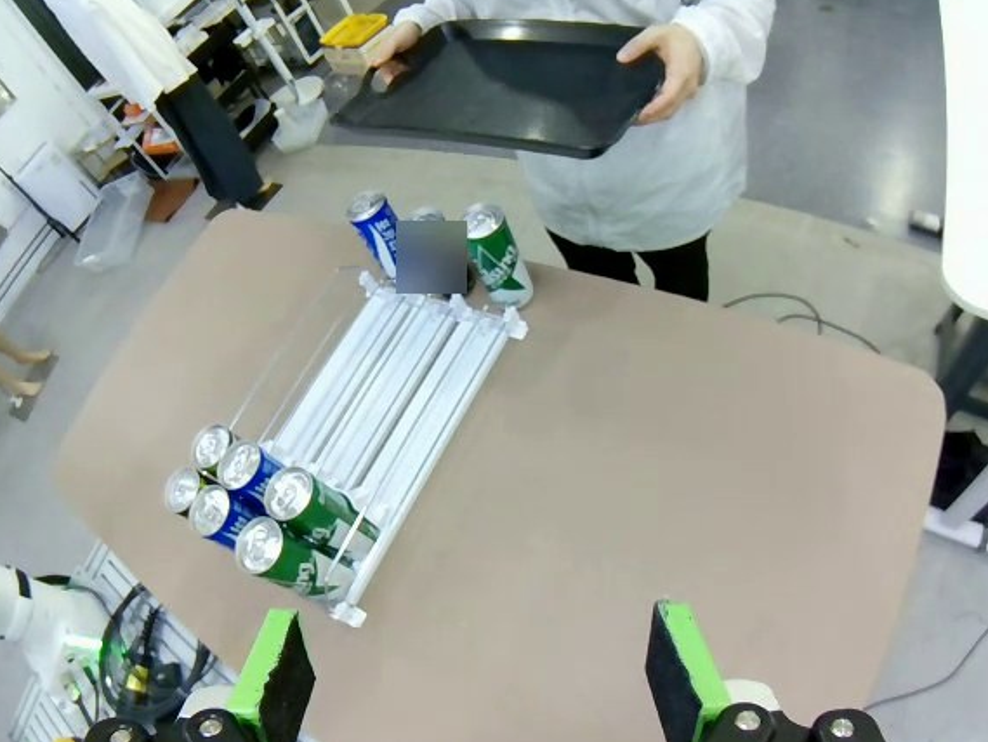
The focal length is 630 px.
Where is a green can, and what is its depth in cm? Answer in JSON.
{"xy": [494, 249], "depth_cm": 64.6}
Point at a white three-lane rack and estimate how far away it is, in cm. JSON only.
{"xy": [377, 400], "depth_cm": 72.8}
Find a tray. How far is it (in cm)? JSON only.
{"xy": [523, 84], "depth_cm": 61.0}
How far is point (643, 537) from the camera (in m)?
0.568
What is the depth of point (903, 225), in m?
1.614
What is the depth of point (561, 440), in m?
0.639
